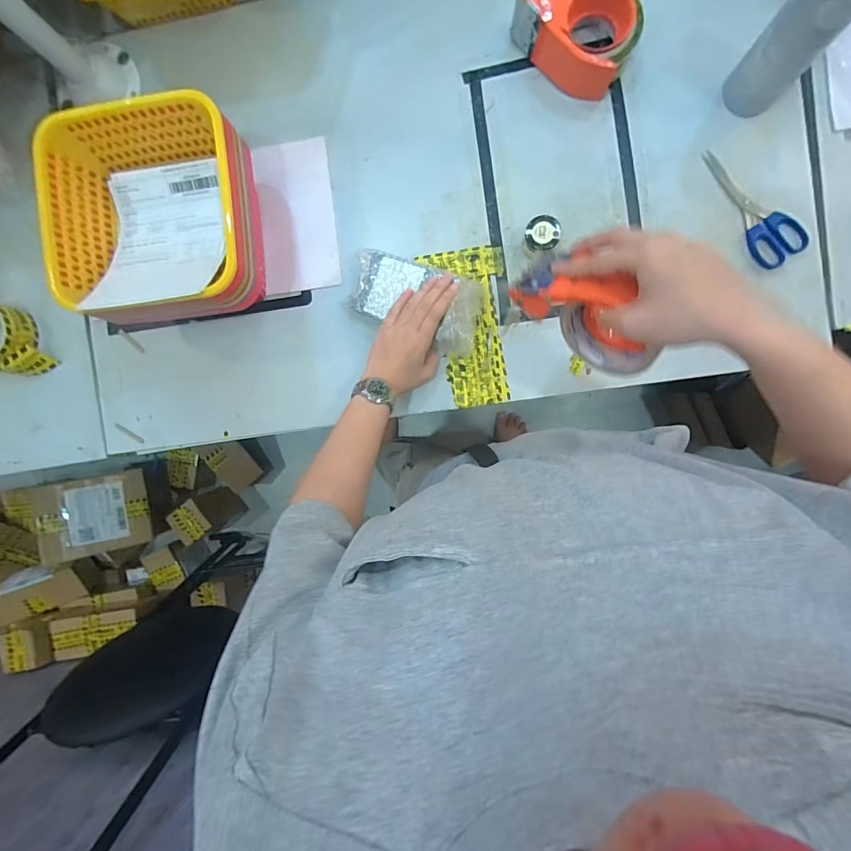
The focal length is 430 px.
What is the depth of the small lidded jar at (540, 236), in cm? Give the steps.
Opposite edges: (543, 214), (543, 253)
Real size parallel to the image plane ≈ 5.0 cm
Apparent size = 253 - 214 = 39 px
Distance from the camera = focal length · real size / apparent size = 430 · 5.0 / 39 = 55.1 cm
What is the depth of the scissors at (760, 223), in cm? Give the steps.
Opposite edges: (704, 151), (781, 266)
Real size parallel to the image plane ≈ 17.5 cm
Apparent size = √((781 - 704)² + (266 - 151)²) = 138 px
Distance from the camera = focal length · real size / apparent size = 430 · 17.5 / 138 = 54.5 cm
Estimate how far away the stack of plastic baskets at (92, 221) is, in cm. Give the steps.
Opposite edges: (152, 93), (150, 323)
Real size parallel to the image plane ≈ 28.9 cm
Apparent size = √((152 - 150)² + (323 - 93)²) = 230 px
Distance from the camera = focal length · real size / apparent size = 430 · 28.9 / 230 = 54.0 cm
